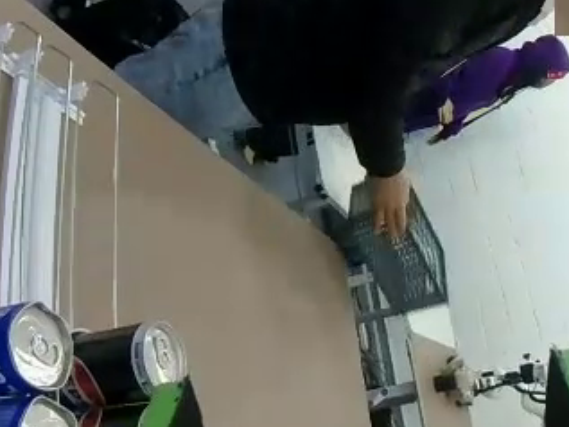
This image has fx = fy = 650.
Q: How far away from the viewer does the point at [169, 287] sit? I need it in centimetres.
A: roughly 76.0 centimetres
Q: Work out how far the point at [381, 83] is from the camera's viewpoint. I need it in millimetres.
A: roughly 1029 millimetres
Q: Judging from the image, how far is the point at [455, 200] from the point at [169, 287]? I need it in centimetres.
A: roughly 477.7 centimetres
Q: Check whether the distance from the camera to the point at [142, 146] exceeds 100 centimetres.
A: no
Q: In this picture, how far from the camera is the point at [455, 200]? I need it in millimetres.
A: roughly 5273 millimetres
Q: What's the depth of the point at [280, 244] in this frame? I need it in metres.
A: roughly 1.114 metres
